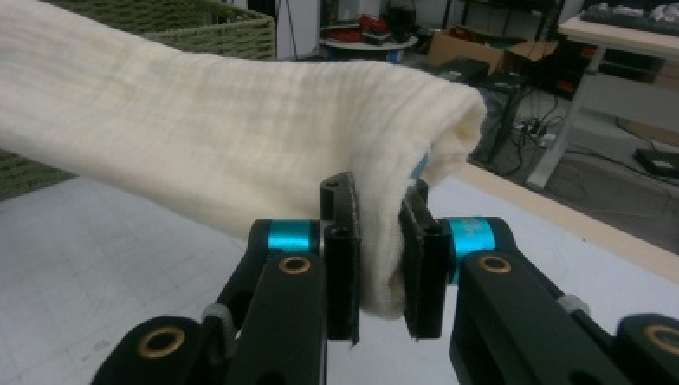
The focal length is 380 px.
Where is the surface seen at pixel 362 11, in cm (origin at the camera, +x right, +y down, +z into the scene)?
(18.2, -141.3, 292.9)

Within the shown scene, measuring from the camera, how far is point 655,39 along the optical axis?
3.594ft

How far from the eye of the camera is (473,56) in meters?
2.401

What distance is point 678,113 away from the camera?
4.665ft

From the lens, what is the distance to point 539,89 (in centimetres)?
257.4

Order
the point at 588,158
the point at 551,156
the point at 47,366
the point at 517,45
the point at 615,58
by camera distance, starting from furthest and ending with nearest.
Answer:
the point at 517,45
the point at 615,58
the point at 588,158
the point at 551,156
the point at 47,366

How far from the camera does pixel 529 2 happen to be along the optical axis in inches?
96.87

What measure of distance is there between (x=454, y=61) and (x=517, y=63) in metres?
0.965

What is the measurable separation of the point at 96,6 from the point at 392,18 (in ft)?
9.445

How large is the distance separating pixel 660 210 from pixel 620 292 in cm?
162.7

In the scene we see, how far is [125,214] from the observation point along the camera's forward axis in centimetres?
32.8

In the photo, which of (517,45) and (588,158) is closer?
(588,158)

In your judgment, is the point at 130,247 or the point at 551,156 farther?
the point at 551,156

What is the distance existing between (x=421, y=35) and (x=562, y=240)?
3060 mm

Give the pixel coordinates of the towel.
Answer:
[191, 132]

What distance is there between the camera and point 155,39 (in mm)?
367

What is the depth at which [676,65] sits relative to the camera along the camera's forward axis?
1.846m

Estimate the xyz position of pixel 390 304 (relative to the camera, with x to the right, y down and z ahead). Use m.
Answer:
(0.012, 0.027, 0.090)
